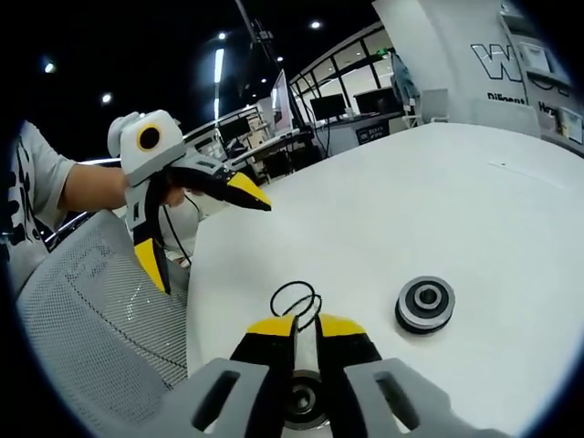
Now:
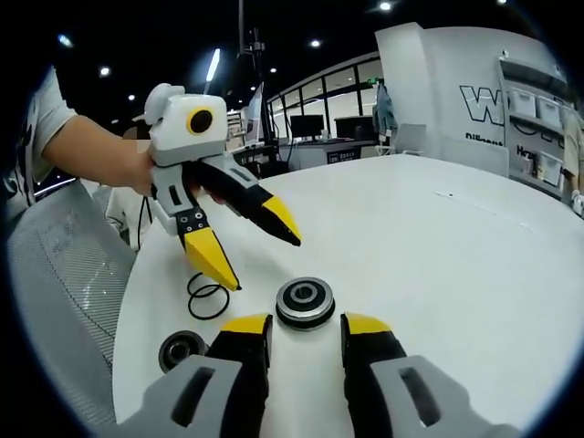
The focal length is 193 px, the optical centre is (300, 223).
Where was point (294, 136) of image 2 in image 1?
[318, 119]
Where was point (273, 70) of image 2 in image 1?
[280, 59]
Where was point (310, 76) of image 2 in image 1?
[319, 57]
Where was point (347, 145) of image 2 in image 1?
[374, 120]
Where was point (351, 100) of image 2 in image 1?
[366, 74]
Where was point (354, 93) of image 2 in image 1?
[367, 67]
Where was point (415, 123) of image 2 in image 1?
[436, 88]
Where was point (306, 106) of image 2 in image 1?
[321, 88]
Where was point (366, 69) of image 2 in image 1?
[372, 41]
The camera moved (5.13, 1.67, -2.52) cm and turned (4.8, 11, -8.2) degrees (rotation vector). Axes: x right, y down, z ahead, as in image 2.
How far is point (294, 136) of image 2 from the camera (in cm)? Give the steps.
Match in image 1: (318, 119)
Lens distortion: too large to triangulate
Estimated depth ≈ 239.3 cm
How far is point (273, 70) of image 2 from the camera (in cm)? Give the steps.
Match in image 1: (280, 59)
Lens distortion: too large to triangulate
Estimated depth ≈ 326.2 cm
